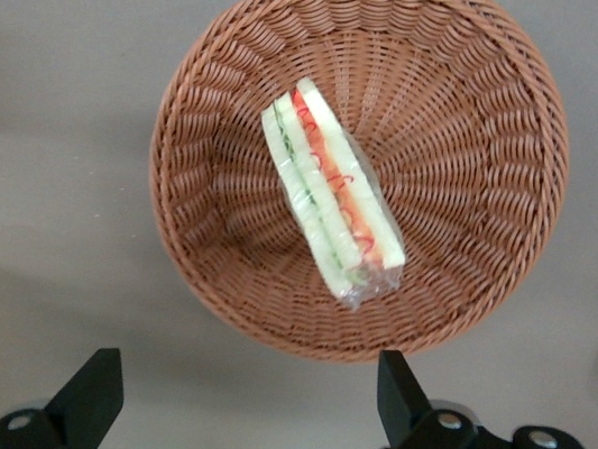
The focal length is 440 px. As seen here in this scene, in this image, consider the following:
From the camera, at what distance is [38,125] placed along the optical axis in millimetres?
352

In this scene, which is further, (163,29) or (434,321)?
(434,321)

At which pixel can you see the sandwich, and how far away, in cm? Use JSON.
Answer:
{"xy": [332, 193], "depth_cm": 26.7}

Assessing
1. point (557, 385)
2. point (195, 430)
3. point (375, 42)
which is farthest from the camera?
point (195, 430)

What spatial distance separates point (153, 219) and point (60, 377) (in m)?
0.21

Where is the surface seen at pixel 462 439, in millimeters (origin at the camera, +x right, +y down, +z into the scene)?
(37, 48, 99)

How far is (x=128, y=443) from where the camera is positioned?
0.47 metres

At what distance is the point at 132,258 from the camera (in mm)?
394

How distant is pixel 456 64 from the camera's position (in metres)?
0.31

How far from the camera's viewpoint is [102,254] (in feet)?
1.29

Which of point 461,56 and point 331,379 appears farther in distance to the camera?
point 331,379

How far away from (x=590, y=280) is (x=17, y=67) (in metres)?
0.52

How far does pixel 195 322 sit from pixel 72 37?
26.7 cm

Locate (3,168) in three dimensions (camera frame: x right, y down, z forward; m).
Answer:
(-0.256, -0.048, 0.366)

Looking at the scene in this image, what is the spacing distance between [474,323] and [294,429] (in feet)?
0.75

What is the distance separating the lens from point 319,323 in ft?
1.23

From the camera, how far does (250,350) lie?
16.81 inches

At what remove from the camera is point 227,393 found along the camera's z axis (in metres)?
0.45
